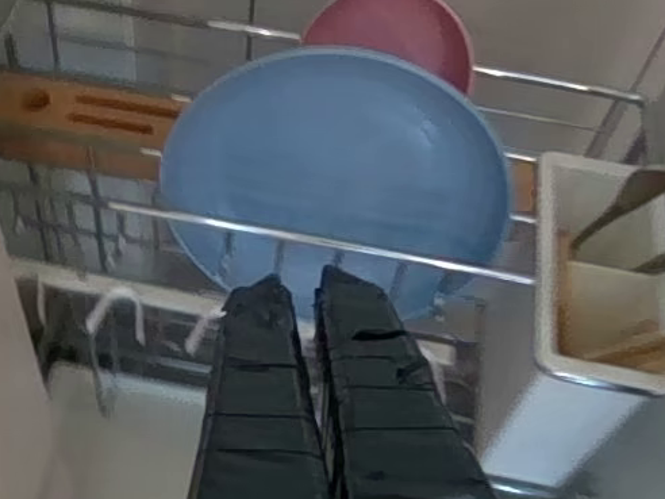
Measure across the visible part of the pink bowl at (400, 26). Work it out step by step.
Physical span ~ 9.4 cm
Endpoints: (327, 4), (471, 48)
Span in the image = sqrt((471 - 327)**2 + (48 - 4)**2) = 151 px
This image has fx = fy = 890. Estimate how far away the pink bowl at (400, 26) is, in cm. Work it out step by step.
Distance from the camera = focal length * physical span / span in the image = 890 * 9.4 / 151 = 55.4 cm
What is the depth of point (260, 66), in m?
0.452
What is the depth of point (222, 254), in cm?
54.9
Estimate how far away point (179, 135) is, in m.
0.489
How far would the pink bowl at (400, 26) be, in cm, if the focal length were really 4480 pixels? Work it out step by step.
Distance from the camera = focal length * physical span / span in the image = 4480 * 9.4 / 151 = 278.9 cm
